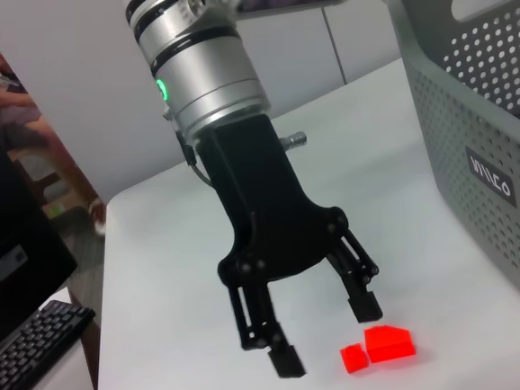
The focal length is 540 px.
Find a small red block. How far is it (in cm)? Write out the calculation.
Location: (354, 357)
Edge pixels: (349, 346), (359, 370)
Size in the image = √((359 − 349)² + (370 − 346)²) = 26 px
True size ≈ 1.8 cm
Distance = focal length × true size / size in the image = 540 × 1.8 / 26 = 37.4 cm
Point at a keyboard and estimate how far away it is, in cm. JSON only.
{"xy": [56, 327], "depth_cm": 90.9}
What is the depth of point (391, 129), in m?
0.625
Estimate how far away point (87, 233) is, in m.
2.360
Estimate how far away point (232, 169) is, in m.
0.319
